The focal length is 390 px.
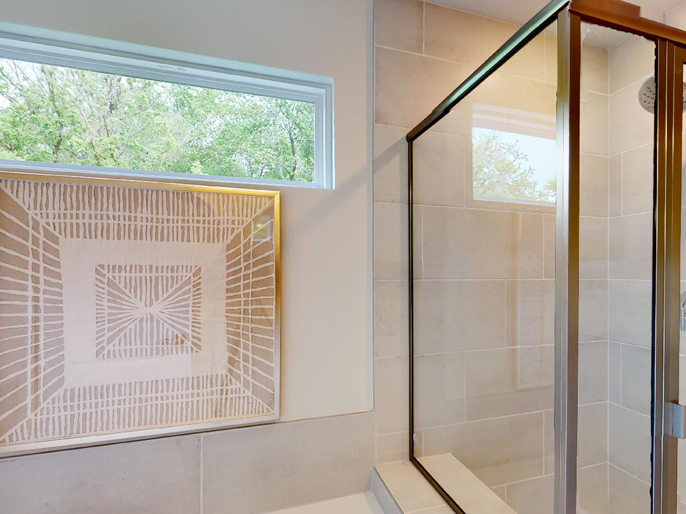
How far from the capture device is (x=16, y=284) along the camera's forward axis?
1.18 m

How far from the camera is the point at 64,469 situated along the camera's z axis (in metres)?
1.18

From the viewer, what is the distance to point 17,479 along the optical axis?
1.15 metres

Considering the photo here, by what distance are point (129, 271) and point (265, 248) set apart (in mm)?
408

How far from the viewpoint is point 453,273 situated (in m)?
1.25

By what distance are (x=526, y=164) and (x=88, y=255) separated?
4.13ft

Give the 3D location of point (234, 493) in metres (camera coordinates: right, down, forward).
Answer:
(-0.35, 0.79, 1.28)

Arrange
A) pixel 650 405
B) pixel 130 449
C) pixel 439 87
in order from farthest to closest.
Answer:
pixel 439 87, pixel 130 449, pixel 650 405

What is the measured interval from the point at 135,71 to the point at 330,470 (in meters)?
1.51

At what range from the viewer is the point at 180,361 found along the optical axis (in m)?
1.27

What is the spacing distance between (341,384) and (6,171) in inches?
46.3

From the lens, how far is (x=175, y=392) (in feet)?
4.15

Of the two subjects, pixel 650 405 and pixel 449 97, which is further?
pixel 449 97

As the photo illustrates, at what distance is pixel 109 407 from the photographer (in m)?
1.22

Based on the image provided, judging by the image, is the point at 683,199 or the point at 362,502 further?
the point at 362,502

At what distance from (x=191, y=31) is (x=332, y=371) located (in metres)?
1.21

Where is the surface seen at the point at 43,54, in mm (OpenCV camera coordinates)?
(-906, -615, 1313)

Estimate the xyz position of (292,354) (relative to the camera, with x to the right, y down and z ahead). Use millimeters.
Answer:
(-169, 342, 1353)

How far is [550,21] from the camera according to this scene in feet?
2.55

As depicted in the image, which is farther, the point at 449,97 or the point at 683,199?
the point at 449,97

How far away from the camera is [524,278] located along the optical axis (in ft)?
3.13

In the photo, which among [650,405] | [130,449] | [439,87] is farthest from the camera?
[439,87]

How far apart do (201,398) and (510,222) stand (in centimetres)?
110
